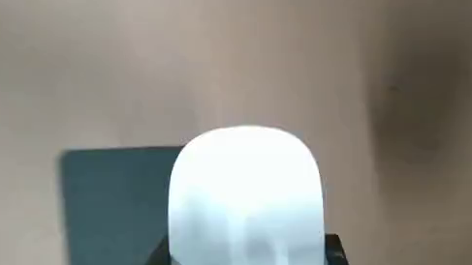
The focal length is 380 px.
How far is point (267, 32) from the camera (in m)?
0.276
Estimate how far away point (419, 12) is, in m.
0.259
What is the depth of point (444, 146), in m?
0.261
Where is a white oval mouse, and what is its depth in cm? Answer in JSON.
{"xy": [247, 201], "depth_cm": 14.3}
